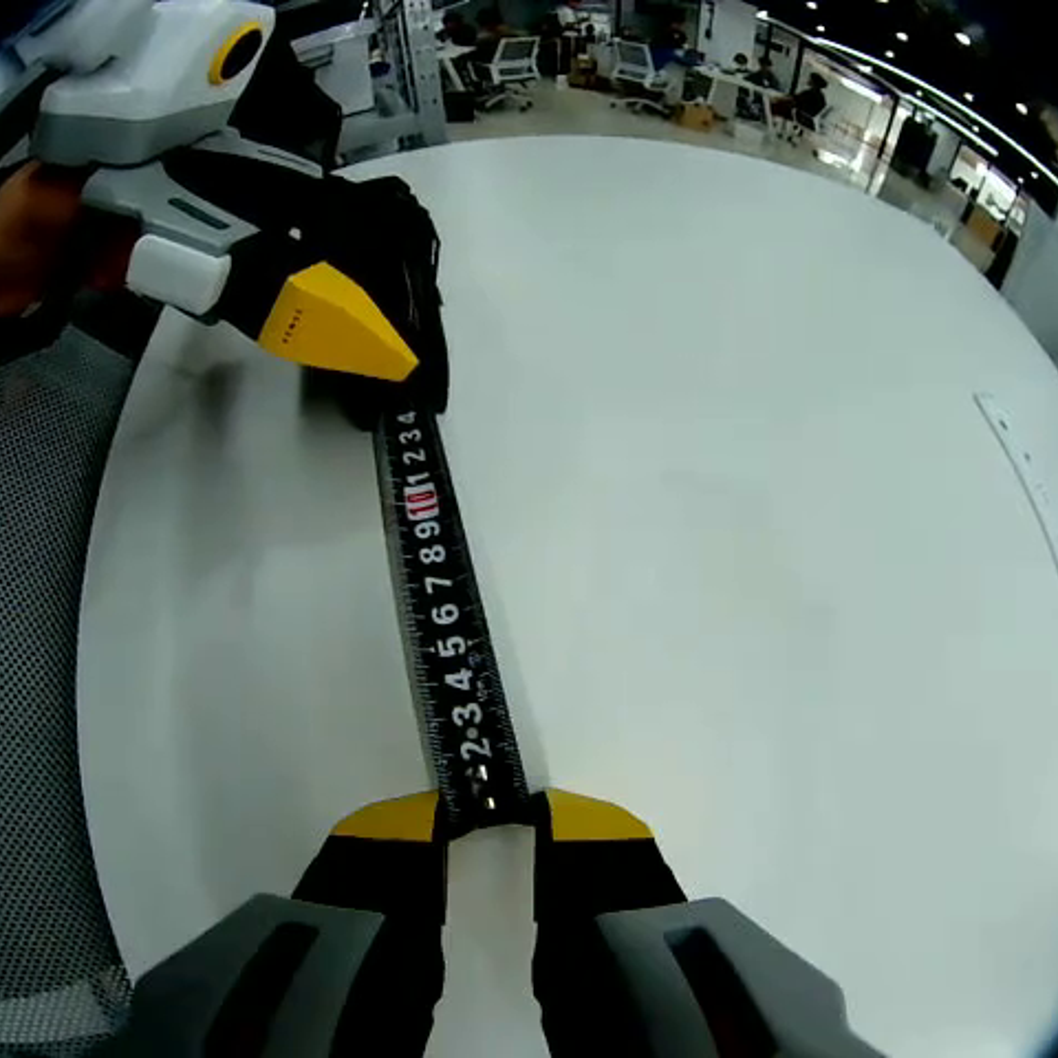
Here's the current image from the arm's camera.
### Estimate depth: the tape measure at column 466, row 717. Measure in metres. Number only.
0.117

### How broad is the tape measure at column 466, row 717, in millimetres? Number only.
23

